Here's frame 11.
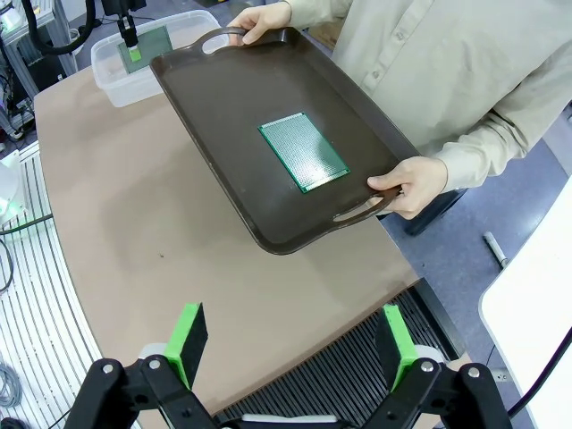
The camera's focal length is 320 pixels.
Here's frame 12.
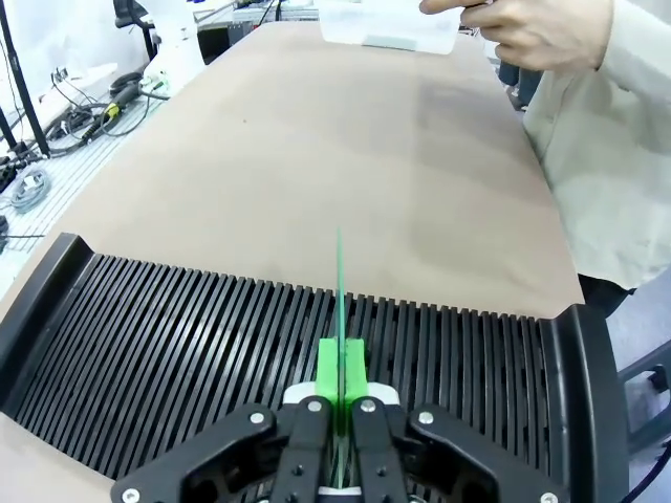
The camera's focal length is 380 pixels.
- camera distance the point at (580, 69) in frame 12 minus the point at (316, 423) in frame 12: 5.2 inches
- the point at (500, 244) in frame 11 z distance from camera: 67.8 inches
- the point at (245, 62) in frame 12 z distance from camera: 27.2 inches
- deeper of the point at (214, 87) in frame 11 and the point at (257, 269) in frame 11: the point at (257, 269) in frame 11
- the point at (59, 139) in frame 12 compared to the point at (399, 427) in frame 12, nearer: the point at (399, 427) in frame 12
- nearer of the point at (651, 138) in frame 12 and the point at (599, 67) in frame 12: the point at (599, 67) in frame 12
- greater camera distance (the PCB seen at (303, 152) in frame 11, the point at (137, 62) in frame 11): the point at (137, 62) in frame 11
